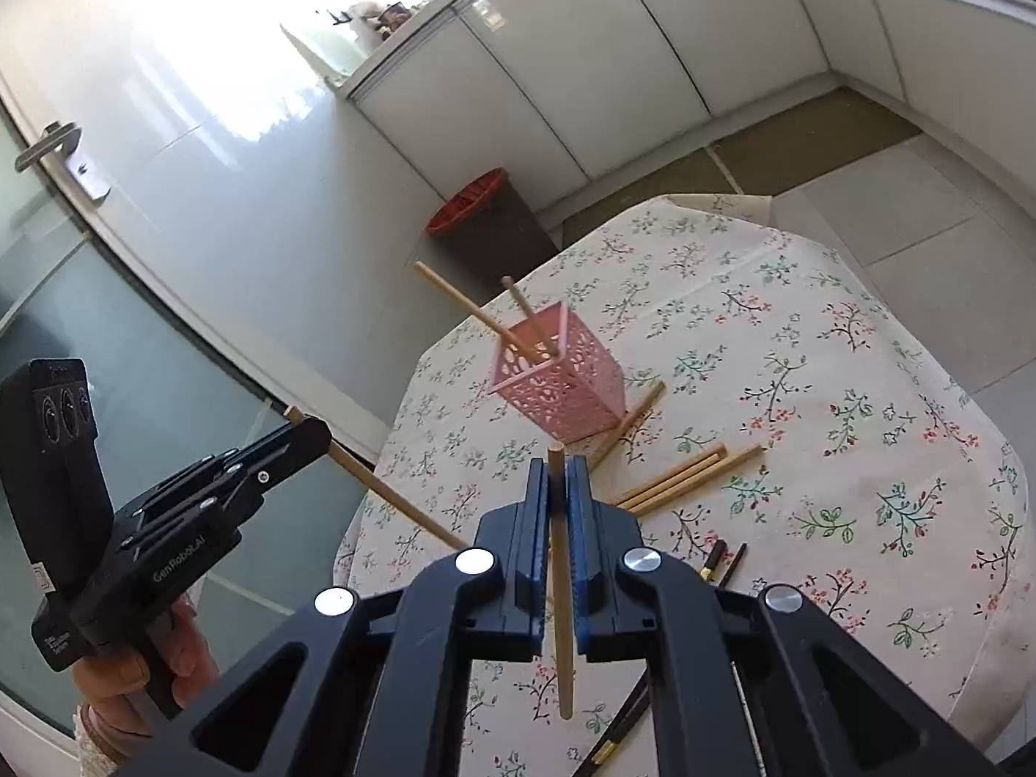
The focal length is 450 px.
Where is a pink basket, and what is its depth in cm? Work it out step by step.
Location: (572, 396)
Edge pixels: (522, 413), (600, 343)
Apparent size = √((600 − 522)² + (413 − 343)²) = 105 px
Actual size ≈ 9.2 cm
Distance from the camera = focal length × actual size ÷ apparent size = 450 × 9.2 ÷ 105 = 39.4 cm
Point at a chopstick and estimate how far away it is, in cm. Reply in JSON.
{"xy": [731, 462], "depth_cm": 30.3}
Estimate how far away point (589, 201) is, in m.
1.31
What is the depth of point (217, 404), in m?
0.46
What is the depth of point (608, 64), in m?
0.98
